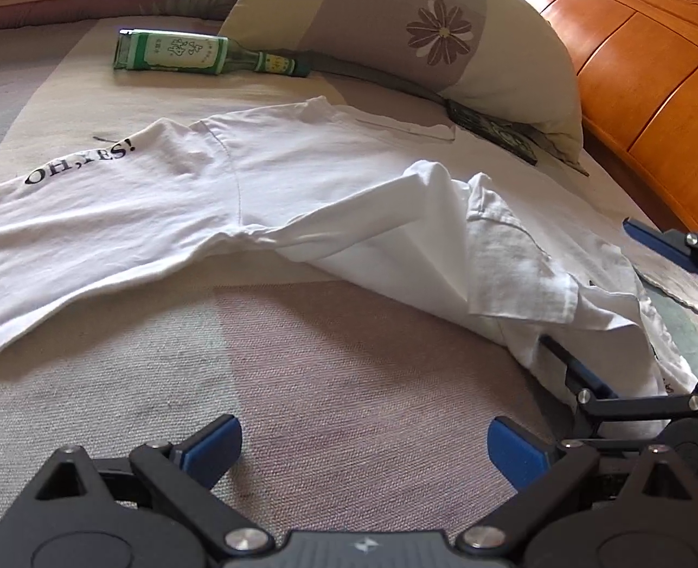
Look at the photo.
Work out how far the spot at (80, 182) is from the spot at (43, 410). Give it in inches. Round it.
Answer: around 6 inches
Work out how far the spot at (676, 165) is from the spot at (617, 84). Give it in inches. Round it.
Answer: around 11 inches
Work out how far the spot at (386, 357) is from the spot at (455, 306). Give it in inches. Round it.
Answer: around 2 inches
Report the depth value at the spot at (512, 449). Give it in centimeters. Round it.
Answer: around 11 centimeters
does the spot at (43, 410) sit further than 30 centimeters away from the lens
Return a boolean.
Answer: false
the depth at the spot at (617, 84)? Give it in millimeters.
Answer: around 791 millimeters
